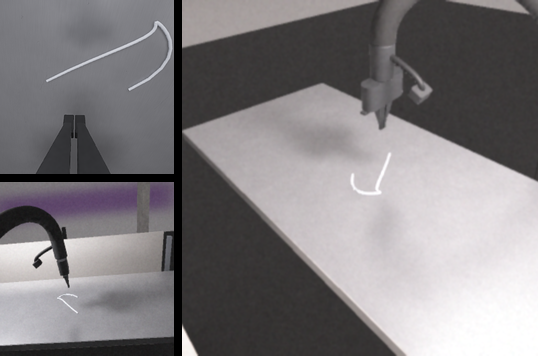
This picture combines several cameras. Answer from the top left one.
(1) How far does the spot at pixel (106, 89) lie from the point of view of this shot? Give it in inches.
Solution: I'd say 10.0 inches.
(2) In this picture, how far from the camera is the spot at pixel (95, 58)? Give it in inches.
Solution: 8.8 inches.
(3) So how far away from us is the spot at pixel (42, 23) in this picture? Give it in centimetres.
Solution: Its depth is about 20.0 centimetres.
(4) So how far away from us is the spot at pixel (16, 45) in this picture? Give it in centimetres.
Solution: I'd say 21.6 centimetres.
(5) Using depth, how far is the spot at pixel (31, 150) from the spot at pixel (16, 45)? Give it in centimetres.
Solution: Straight line: 24.6 centimetres.
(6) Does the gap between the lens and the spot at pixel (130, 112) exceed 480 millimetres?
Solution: Nope
